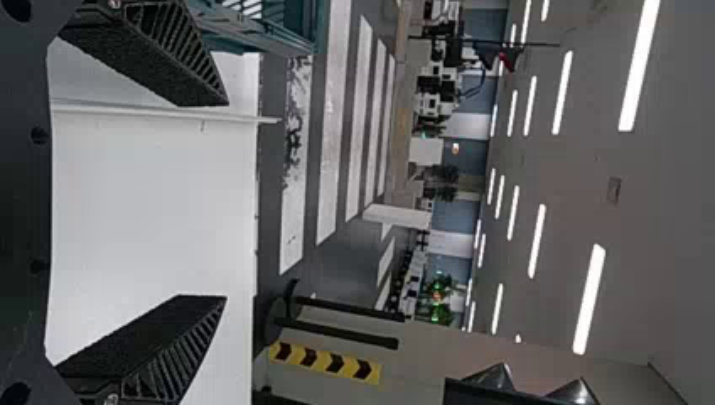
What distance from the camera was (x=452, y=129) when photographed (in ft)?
45.096

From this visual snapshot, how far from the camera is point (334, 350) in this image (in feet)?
8.570

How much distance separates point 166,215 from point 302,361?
232.5cm

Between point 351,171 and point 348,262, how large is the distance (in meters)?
1.164

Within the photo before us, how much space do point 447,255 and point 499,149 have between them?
4.717m

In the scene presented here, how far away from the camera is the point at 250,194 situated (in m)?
0.616

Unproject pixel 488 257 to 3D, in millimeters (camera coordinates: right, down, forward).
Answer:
(3951, 1714, 11065)

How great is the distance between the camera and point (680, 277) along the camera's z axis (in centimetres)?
246.7

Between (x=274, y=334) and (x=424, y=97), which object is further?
(x=424, y=97)

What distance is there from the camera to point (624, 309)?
10.196 feet

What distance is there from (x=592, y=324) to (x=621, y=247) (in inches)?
35.69

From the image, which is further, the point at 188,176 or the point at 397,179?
the point at 397,179

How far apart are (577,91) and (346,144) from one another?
3.537m

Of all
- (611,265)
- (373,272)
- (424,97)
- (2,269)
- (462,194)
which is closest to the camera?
(2,269)

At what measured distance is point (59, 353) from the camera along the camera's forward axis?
1.075 ft

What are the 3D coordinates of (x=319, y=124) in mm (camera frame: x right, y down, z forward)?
(-314, -633, 3017)

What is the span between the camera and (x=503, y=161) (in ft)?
35.145

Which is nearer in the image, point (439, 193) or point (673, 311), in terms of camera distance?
point (673, 311)

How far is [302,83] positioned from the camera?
259.1 centimetres

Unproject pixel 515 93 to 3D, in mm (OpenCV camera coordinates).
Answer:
(4277, -2916, 9895)

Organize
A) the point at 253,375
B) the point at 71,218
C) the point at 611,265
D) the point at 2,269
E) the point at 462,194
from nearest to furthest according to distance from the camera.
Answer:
1. the point at 2,269
2. the point at 71,218
3. the point at 253,375
4. the point at 611,265
5. the point at 462,194

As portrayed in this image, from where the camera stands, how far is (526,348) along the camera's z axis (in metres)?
2.784

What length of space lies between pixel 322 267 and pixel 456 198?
11274 mm
